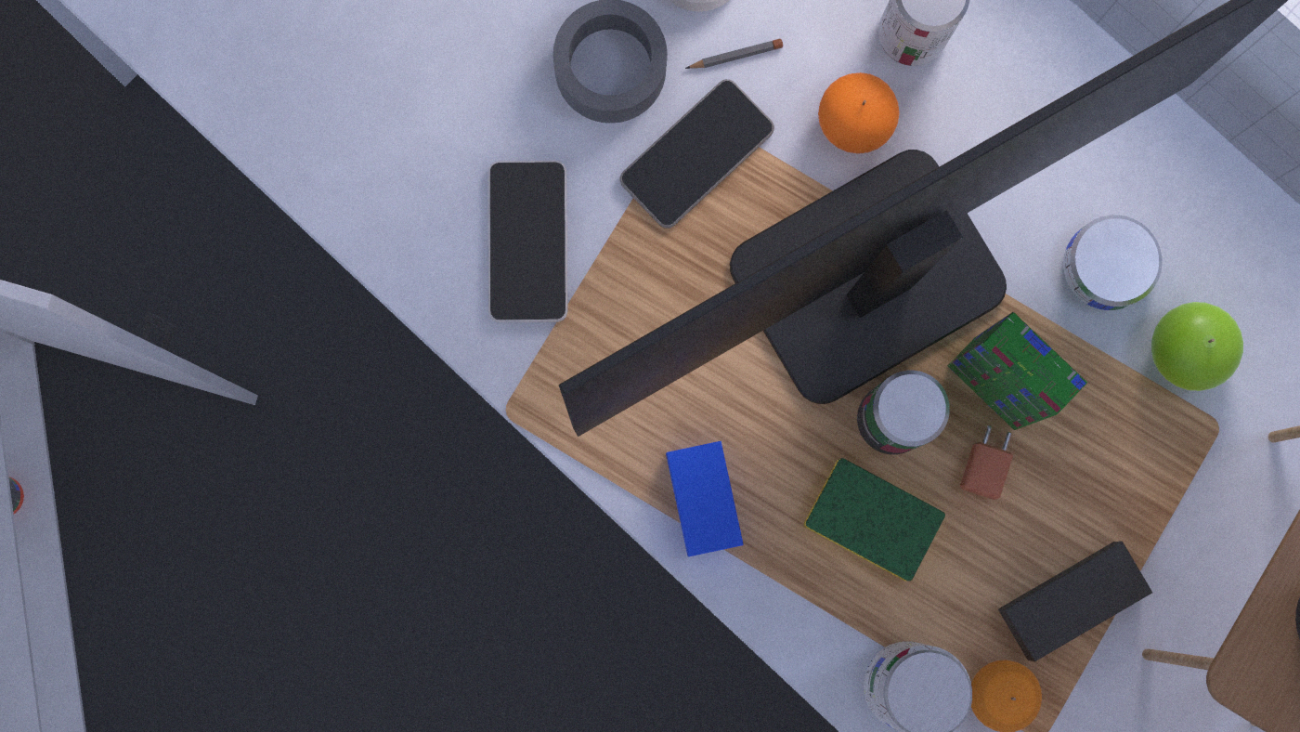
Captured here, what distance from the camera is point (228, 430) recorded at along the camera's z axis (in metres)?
2.624

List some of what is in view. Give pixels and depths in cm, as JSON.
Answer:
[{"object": "can", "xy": [903, 412], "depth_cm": 162.7}, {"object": "box", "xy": [1017, 372], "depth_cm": 157.9}]

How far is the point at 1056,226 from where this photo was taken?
1773mm

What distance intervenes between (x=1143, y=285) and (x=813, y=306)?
0.988 ft

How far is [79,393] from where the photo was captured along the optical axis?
262.7 cm

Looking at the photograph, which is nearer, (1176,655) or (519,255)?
(1176,655)

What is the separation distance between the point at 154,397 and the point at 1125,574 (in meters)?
1.456

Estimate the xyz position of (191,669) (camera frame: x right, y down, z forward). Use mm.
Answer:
(-626, 414, 2588)

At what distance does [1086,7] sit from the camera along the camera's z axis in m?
1.924

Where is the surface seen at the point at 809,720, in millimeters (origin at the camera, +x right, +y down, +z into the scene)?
(218, 485, 2593)

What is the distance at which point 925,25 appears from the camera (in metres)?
1.668

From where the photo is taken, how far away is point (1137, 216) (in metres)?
1.775

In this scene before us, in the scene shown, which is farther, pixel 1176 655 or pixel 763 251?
pixel 763 251

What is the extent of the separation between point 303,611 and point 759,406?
3.511 feet

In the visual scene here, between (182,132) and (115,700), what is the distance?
2.602 ft

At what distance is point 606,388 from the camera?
4.455 feet

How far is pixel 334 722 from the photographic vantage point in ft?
8.475
